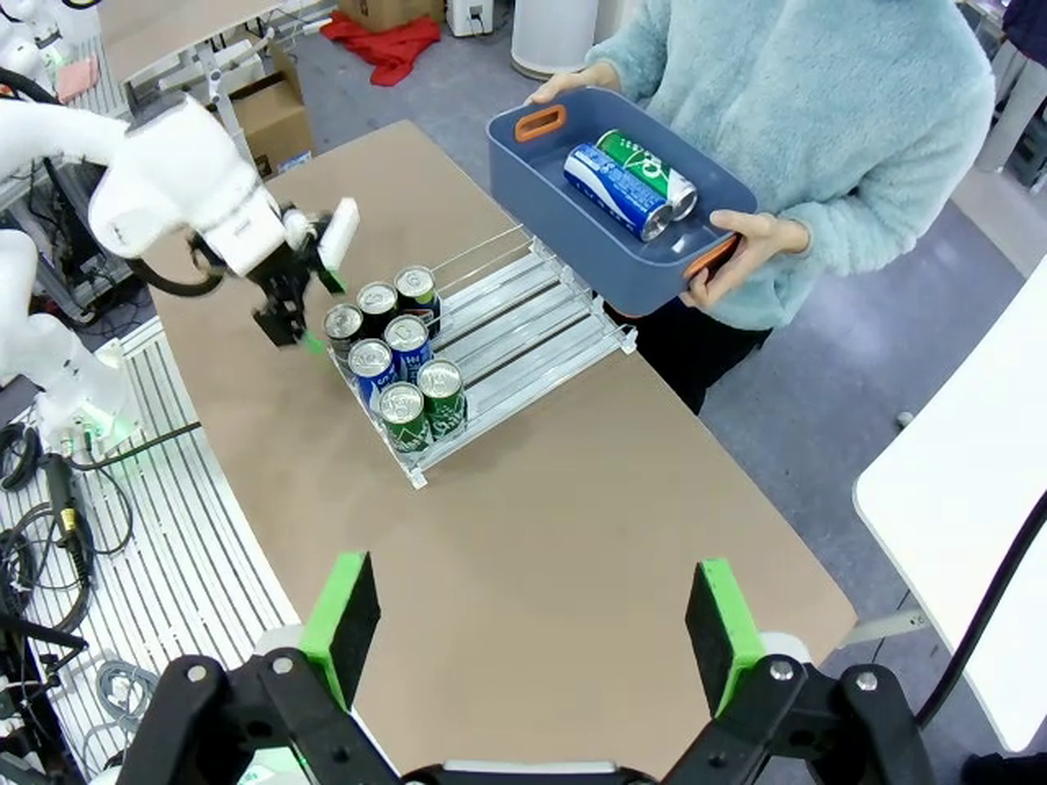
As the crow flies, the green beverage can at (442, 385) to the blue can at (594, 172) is 12.6 in.
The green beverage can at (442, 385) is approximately 1.9 in in width.
